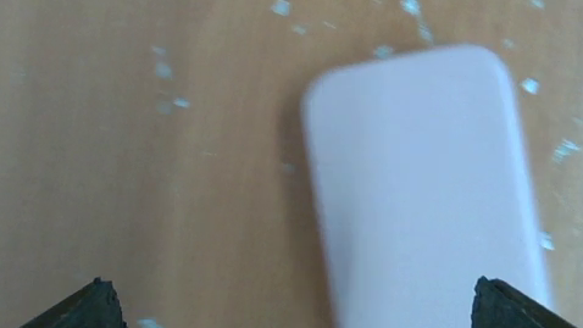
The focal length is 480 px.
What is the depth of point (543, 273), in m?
0.149
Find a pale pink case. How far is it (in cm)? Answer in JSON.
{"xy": [421, 179], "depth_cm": 15.5}
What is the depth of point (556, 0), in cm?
17.3
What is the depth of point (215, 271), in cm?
20.5
